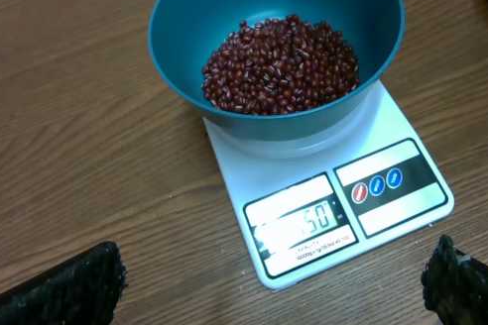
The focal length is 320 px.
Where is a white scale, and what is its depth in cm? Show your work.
Pixel: (333, 190)
Endpoints: (234, 207), (419, 139)
Apparent size = √((419 − 234)² + (207 − 139)²) = 197 px
Actual size ≈ 14.9 cm
Depth = focal length × actual size / apparent size = 320 × 14.9 / 197 = 24.2 cm
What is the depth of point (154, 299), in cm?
23.0
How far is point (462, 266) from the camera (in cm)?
8.2
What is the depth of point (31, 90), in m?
0.332
